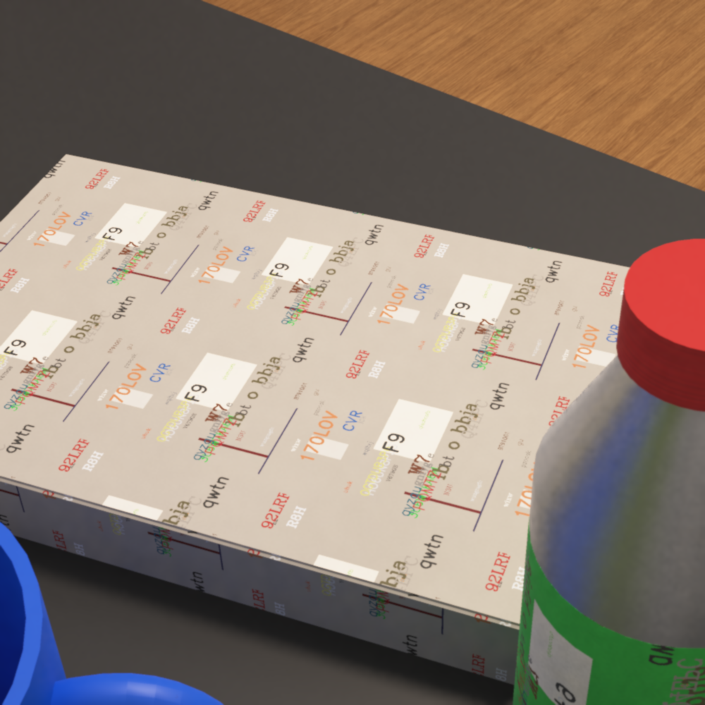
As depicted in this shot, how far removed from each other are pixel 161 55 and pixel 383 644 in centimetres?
33.0

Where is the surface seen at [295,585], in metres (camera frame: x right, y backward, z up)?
(-0.015, -0.348, -0.061)

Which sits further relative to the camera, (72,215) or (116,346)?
(72,215)

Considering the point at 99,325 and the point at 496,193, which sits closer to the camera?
the point at 99,325

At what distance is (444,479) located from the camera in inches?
14.24

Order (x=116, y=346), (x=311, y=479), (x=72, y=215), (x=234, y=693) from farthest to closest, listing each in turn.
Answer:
(x=72, y=215) → (x=116, y=346) → (x=311, y=479) → (x=234, y=693)

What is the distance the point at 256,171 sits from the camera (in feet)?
1.702

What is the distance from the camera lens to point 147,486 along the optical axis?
0.363 m

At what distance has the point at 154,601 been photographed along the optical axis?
14.33 inches

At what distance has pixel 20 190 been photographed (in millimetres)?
514

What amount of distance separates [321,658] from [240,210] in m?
0.172

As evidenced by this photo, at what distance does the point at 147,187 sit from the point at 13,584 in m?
0.232

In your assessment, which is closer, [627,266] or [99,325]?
[99,325]

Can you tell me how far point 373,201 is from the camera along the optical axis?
0.501m

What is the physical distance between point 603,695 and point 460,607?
75mm

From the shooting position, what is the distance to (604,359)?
0.396 metres

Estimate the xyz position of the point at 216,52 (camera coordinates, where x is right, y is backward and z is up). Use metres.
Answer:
(-0.060, -0.590, 0.132)

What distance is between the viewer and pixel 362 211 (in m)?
0.497

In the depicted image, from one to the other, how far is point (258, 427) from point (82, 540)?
0.058m

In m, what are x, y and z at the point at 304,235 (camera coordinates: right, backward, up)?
(-0.016, -0.446, 0.039)

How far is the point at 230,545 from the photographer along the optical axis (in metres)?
0.348

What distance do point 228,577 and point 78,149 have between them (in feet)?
0.784

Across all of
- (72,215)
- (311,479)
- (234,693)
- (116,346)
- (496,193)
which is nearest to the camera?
(234,693)
